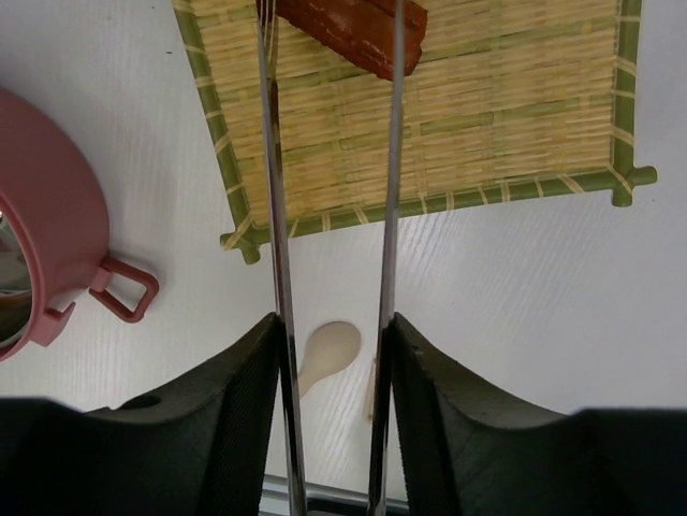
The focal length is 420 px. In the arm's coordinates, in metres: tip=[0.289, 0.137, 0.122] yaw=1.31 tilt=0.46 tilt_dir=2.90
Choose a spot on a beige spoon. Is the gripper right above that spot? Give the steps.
Beige spoon: at (333, 348)
Going straight down, the gripper lands at: (337, 230)
Gap right in the image ≈ -0.003 m
Gap up in the image ≈ -0.093 m
Image right, in the arm's axes = (cos(yaw), sin(yaw)) = (cos(1.31), sin(1.31)) = (0.258, 0.966)
Image up, in the arm's axes = (-sin(yaw), cos(yaw)) = (-0.966, 0.258)
Move = gap right * image right + gap up * image up = -0.003 * (0.258, 0.966) + (-0.093) * (-0.966, 0.258) = (0.089, -0.027) m
New position = tip + move = (0.289, 0.137) + (0.089, -0.027) = (0.378, 0.110) m
Length of the move = sqrt(0.089^2 + (-0.027)^2) = 0.093 m
Lined up (within 0.02 m)? 0.093 >= 0.02, so no
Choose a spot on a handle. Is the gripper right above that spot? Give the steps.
Handle: at (111, 266)
Going straight down, the gripper lands at: (337, 230)
Gap right in the image ≈ -0.138 m
Gap up in the image ≈ -0.027 m
Image right, in the arm's axes = (cos(yaw), sin(yaw)) = (cos(1.31), sin(1.31)) = (0.258, 0.966)
Image up, in the arm's axes = (-sin(yaw), cos(yaw)) = (-0.966, 0.258)
Move = gap right * image right + gap up * image up = -0.138 * (0.258, 0.966) + (-0.027) * (-0.966, 0.258) = (-0.010, -0.140) m
New position = tip + move = (0.289, 0.137) + (-0.010, -0.140) = (0.279, -0.003) m
Length of the move = sqrt((-0.010)^2 + (-0.140)^2) = 0.140 m
Lined up (within 0.02 m)? 0.140 >= 0.02, so no
